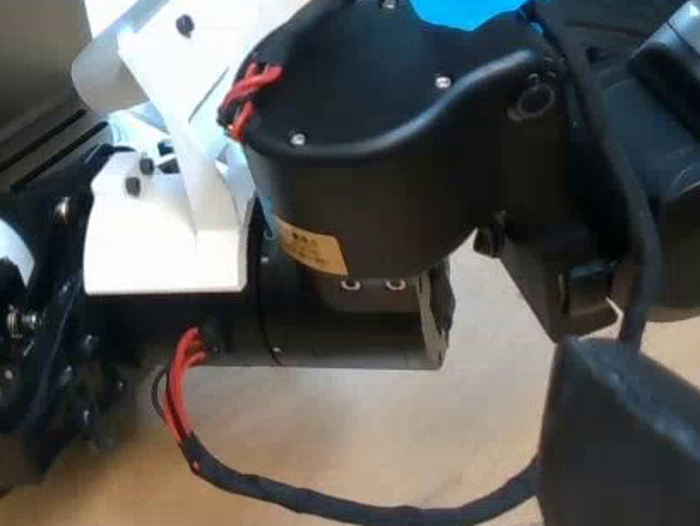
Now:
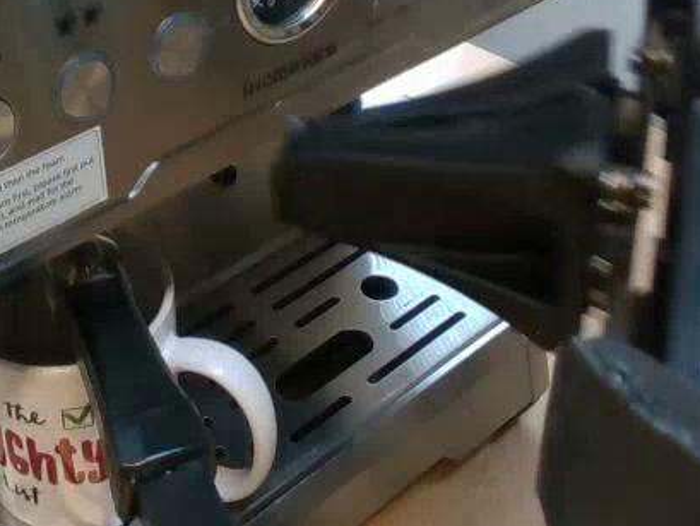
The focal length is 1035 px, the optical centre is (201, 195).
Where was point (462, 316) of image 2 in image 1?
hidden
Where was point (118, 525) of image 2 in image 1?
out of view
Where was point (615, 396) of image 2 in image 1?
on the gripper
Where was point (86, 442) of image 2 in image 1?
out of view
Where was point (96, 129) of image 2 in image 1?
out of view
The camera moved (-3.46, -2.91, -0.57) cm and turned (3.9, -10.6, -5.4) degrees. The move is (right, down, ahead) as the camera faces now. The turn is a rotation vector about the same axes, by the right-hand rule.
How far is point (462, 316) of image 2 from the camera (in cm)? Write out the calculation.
Match in image 1: hidden, so can't triangulate
Depth by eye ~ 49.5 cm
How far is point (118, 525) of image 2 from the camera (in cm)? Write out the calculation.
Match in image 1: out of view, so can't triangulate
Depth by eye ~ 40.7 cm
